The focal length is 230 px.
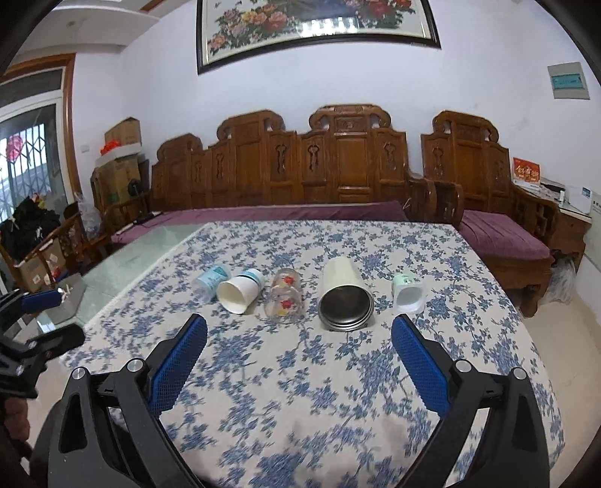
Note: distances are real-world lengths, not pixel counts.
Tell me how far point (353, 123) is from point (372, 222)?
2.831ft

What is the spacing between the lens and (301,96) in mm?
1293

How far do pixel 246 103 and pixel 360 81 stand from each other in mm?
815

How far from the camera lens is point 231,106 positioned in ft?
4.665

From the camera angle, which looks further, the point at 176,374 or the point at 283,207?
the point at 283,207

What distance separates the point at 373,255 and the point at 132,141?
236.7 cm

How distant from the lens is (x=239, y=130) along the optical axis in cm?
146.2

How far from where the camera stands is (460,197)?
2.394 feet

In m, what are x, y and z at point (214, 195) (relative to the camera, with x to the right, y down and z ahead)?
(-0.651, -0.443, 1.652)

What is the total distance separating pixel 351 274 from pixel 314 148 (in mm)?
1234

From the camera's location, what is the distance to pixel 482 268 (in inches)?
18.22

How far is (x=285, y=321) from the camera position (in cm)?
40.2

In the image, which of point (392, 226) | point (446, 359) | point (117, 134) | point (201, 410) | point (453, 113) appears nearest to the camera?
point (446, 359)

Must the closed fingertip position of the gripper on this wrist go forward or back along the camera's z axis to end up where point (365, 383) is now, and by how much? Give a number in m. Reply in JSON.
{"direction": "forward", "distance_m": 0.144}

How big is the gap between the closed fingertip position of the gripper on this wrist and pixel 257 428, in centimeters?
21.2

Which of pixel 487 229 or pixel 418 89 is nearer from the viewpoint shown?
pixel 487 229

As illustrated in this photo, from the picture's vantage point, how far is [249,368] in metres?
0.314

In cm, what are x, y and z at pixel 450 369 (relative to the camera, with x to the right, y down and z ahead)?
(5.6, 4.3, 6.5)

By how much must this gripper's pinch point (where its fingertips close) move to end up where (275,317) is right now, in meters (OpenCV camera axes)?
(-0.045, 0.081, 0.283)

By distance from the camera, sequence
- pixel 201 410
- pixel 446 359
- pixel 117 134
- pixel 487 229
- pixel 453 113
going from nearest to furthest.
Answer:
pixel 446 359
pixel 201 410
pixel 487 229
pixel 453 113
pixel 117 134

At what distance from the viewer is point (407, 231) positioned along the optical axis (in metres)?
0.702

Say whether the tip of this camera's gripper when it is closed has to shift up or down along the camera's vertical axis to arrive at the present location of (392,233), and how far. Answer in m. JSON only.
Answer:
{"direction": "up", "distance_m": 0.099}

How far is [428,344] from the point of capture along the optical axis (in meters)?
0.082

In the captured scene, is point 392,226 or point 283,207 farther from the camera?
point 283,207

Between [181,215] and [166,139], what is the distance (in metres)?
0.801

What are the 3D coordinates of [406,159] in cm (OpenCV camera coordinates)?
(66.9, -58.3, 124.1)

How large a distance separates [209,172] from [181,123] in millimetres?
577
